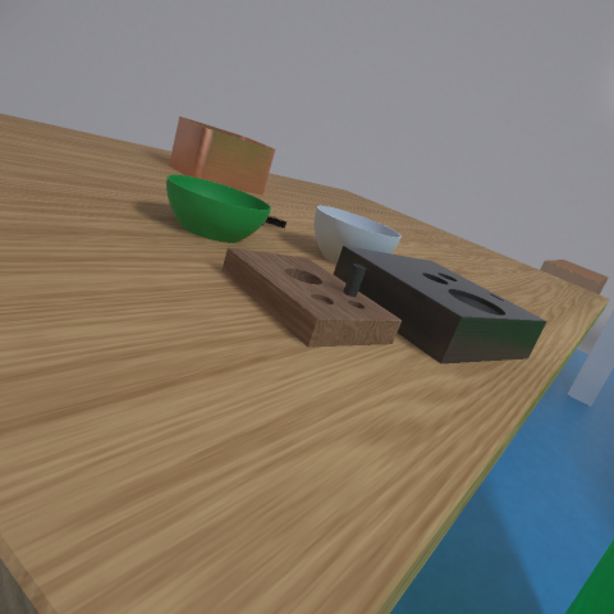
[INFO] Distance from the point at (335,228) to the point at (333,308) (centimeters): 19.5
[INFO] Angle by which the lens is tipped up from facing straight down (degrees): 71
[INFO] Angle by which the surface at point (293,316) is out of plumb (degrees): 0
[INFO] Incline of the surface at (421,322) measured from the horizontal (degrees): 90
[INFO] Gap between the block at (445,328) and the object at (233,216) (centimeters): 8.2
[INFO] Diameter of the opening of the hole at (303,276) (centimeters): 2.9
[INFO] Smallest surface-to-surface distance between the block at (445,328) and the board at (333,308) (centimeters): 2.3
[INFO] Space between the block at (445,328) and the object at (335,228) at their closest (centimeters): 3.0
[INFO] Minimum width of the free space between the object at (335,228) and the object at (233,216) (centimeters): 5.5
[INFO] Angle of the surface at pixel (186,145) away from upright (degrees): 0
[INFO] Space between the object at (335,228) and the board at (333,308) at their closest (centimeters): 8.2
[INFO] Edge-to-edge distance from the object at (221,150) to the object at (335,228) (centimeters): 25.4
